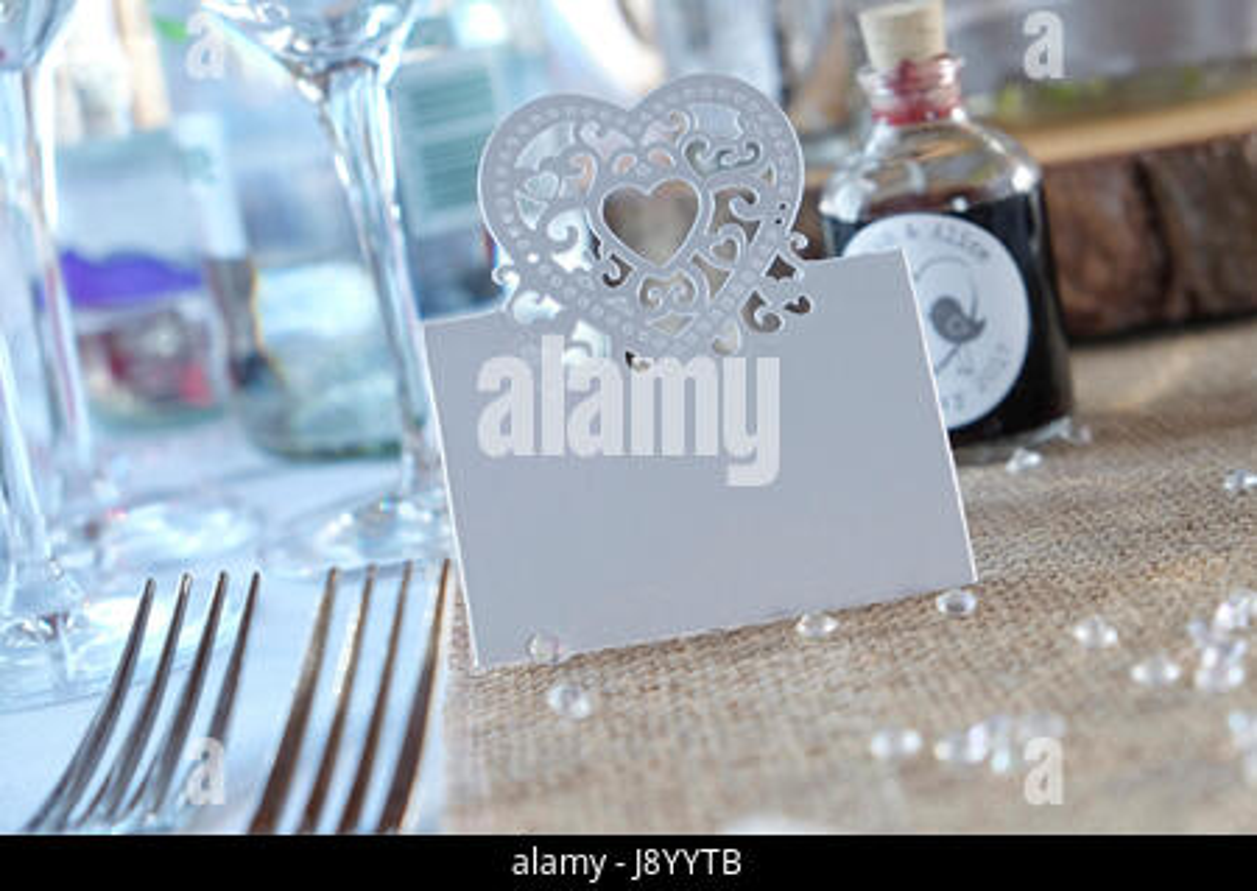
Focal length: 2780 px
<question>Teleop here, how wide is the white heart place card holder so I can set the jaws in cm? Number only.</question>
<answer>8.5</answer>
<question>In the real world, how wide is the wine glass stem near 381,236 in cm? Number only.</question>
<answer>0.8</answer>
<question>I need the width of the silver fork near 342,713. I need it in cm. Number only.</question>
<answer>2.1</answer>
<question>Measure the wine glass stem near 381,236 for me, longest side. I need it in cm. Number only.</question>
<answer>8.7</answer>
